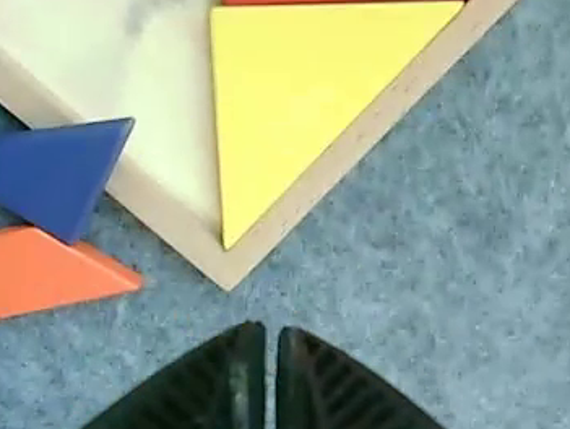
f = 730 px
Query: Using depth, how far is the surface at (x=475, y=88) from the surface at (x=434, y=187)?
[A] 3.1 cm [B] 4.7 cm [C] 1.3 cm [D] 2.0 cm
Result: A
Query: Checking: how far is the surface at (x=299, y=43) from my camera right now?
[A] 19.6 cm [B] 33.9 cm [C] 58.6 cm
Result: A
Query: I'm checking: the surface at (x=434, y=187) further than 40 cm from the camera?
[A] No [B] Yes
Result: A
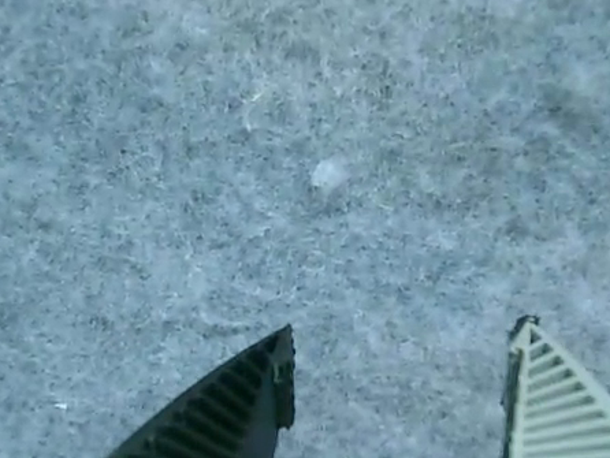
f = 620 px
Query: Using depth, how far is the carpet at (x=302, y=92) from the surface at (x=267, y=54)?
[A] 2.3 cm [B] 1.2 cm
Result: B
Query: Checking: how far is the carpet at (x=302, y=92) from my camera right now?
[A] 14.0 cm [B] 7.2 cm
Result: A
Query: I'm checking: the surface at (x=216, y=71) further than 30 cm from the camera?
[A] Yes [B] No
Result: B
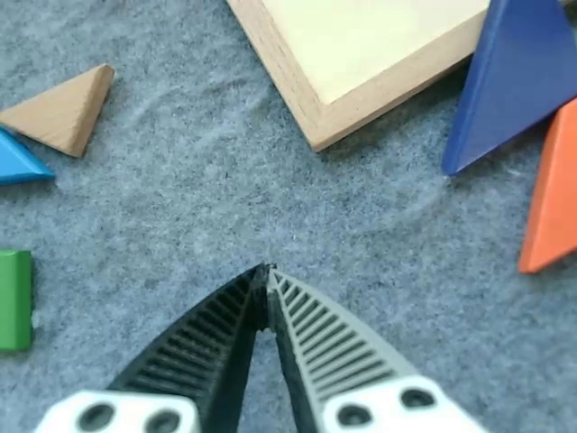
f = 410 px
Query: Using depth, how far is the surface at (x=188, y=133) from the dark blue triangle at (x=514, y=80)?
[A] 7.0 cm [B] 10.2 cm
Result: B
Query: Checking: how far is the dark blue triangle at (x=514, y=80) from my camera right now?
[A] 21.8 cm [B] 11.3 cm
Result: B
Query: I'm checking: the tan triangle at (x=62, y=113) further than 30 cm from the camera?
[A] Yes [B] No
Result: B
